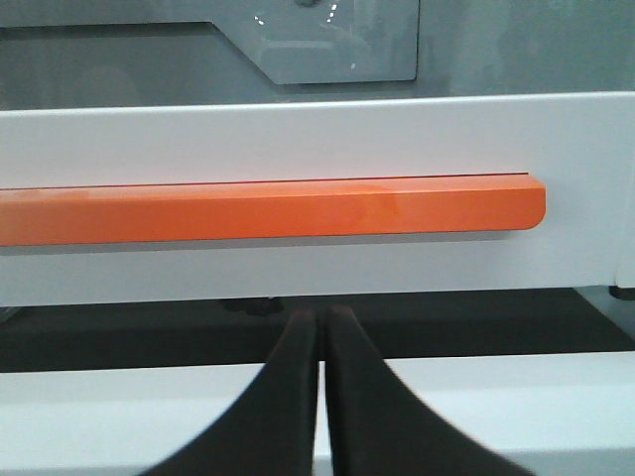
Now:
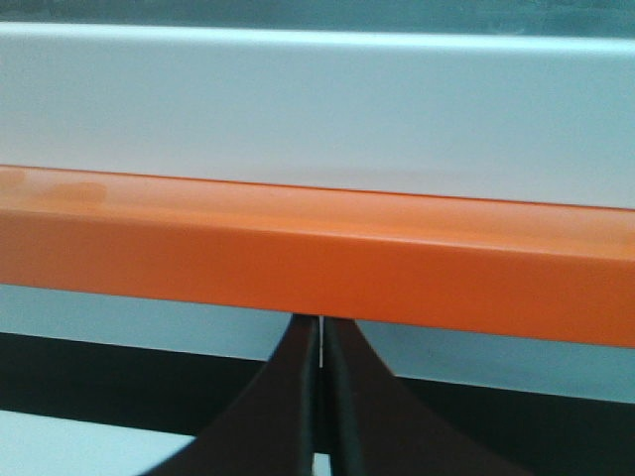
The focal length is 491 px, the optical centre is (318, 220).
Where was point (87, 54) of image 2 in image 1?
[77, 112]
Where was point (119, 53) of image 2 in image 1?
[94, 110]
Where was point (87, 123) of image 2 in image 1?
[76, 148]
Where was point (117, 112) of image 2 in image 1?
[93, 141]
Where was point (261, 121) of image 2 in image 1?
[169, 139]
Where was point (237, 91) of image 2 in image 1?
[156, 125]
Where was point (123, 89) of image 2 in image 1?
[96, 129]
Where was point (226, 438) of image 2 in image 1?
on the gripper
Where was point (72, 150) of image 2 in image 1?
[66, 164]
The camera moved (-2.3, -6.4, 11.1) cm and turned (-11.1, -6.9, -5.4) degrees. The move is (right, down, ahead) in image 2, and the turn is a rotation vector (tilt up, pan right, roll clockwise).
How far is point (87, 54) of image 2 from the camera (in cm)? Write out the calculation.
Match in image 1: (77, 112)
Lens distortion: small
Corrected for the turn = (77, 112) rotated by (11.1, 6.9, 5.4) degrees = (149, -6)
Disparity in x = 149 - 87 = 62 px
Pixels from centre = 149 - 318 = -169 px
Depth = (focal length * move right - pixels from centre * move ahead) / disparity = (491 * (-2.3) - (-169) * 11.1) / 62 = (-1129.3 - (-1875.9)) / 62 = 746.6 / 62 = 12.0 cm
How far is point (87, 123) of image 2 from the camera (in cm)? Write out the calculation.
Match in image 1: (76, 148)
Lens distortion: small
Corrected for the turn = (76, 148) rotated by (11.1, 6.9, 5.4) degrees = (148, 33)
Disparity in y = 33 - 123 = -90 px
Pixels from centre = 33 - 220 = -187 px
Depth = (focal length * move down - pixels from centre * move ahead) / disparity = (491 * (-6.4) - (-187) * 11.1) / (-90) = (-3142.4 - (-2075.7)) / (-90) = -1066.7 / (-90) = 11.9 cm
